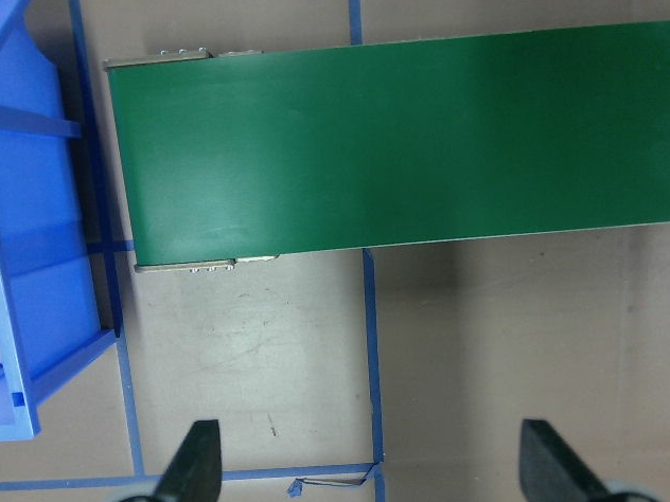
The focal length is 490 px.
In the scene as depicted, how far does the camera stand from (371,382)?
473 millimetres

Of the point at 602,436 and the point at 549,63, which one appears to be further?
the point at 602,436

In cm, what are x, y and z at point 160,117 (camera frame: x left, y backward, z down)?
(13.1, -37.0, -10.1)

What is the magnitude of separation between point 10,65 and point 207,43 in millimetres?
150

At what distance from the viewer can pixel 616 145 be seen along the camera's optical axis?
0.368 metres

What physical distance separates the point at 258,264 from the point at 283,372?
108 millimetres

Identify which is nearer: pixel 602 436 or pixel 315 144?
pixel 315 144

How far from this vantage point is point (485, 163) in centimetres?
37.4

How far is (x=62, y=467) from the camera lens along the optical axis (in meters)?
0.488

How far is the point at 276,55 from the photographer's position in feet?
1.190

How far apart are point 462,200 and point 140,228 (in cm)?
25.0

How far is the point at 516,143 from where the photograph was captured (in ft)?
1.219

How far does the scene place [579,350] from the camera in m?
0.467

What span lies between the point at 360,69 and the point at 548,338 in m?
0.302

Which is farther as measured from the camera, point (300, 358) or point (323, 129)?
point (300, 358)

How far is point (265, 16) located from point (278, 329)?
0.279 metres

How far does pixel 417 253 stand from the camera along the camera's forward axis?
45.3cm

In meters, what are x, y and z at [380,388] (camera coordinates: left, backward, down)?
(-0.043, -0.474, 0.132)

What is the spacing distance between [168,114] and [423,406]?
0.346 metres

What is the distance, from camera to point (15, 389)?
329mm

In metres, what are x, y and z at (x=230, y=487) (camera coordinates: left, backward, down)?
(0.104, -0.491, 0.237)
